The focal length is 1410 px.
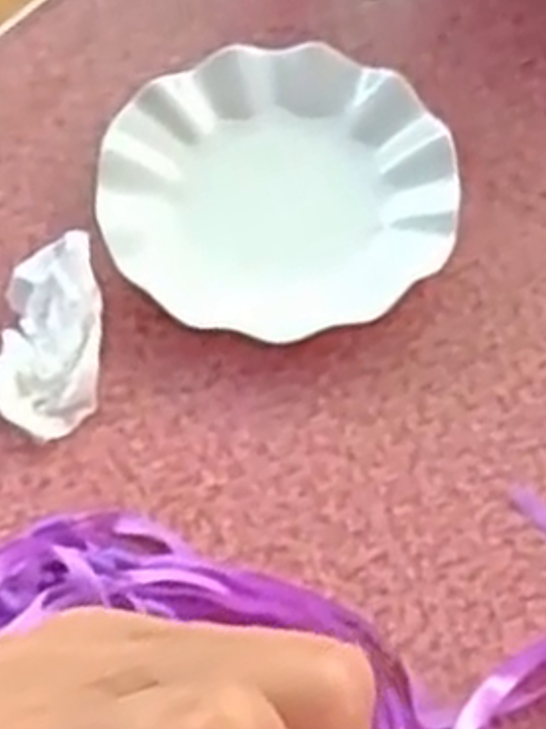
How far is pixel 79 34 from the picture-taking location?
0.810m

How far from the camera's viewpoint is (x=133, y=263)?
0.724 m

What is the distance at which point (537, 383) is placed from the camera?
69.9 centimetres

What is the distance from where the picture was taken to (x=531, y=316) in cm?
71.8

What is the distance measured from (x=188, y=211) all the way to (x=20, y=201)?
0.091 metres

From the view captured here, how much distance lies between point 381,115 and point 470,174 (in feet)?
0.190

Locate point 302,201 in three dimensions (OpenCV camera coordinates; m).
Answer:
(0.016, -0.086, 0.746)

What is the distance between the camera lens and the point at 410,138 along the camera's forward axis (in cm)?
75.0

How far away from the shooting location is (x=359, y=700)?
0.678ft

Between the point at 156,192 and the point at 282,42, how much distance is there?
12.3 centimetres

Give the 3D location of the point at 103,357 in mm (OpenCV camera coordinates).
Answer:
(-82, -4, 699)

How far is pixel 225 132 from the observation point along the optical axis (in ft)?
2.508

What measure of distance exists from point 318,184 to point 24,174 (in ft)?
0.525

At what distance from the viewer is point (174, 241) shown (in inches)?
29.06

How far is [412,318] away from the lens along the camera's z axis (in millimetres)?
717

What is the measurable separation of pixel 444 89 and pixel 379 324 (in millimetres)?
161

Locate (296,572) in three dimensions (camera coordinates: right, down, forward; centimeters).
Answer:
(1.1, 9.5, 65.6)
